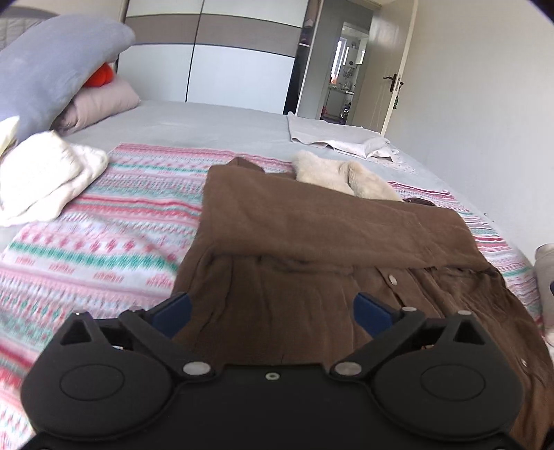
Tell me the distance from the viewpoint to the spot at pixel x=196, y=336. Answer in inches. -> roughly 8 inches
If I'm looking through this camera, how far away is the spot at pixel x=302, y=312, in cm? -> roughly 24 centimeters
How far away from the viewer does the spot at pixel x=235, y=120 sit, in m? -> roughly 1.04 meters
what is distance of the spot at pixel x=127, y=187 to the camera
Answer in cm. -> roughly 42 centimeters
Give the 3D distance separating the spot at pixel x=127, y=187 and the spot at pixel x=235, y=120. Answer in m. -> roughly 0.76 meters
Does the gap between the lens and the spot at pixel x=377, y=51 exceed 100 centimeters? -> yes
